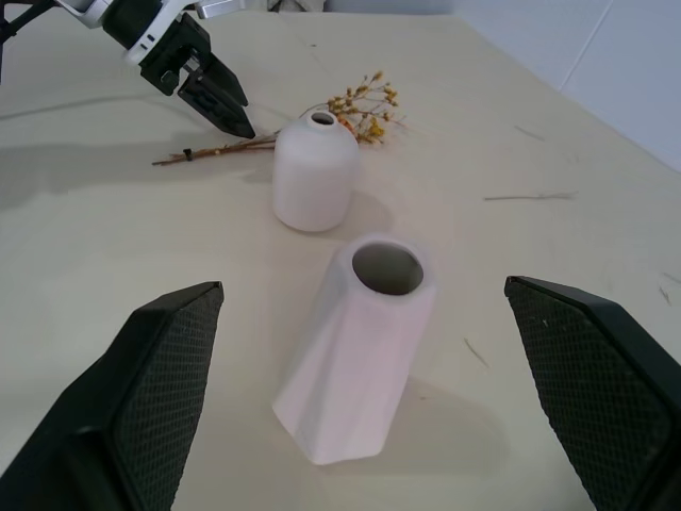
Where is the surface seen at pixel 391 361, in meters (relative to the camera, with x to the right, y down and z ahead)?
(0.025, 0.047, 0.186)

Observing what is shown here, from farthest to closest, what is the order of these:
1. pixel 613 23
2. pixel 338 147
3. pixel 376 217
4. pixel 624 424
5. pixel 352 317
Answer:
1. pixel 613 23
2. pixel 376 217
3. pixel 338 147
4. pixel 352 317
5. pixel 624 424

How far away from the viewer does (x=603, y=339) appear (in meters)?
0.068

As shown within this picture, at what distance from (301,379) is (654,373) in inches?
7.20

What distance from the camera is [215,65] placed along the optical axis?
384mm

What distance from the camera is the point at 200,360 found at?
0.282ft

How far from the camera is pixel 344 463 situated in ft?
0.820

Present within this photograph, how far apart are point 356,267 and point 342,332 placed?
0.094ft

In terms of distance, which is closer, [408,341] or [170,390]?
[170,390]

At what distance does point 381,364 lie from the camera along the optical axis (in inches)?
7.35

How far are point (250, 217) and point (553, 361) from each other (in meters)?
0.320

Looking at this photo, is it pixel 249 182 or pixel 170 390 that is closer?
pixel 170 390

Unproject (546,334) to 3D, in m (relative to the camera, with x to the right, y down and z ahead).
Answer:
(0.043, 0.016, 0.085)

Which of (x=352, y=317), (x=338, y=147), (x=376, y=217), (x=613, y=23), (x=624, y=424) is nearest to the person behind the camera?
(x=624, y=424)

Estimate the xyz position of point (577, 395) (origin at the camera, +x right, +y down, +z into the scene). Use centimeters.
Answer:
(4.4, 2.5, 7.5)

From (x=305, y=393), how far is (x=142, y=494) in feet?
0.553

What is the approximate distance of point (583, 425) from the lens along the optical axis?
73 mm

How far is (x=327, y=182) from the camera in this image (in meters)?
0.335

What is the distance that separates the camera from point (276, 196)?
36.3 centimetres

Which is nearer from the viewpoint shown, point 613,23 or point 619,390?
point 619,390

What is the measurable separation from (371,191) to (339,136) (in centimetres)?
10.7

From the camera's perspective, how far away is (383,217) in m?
0.405

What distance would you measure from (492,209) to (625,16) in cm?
42.4
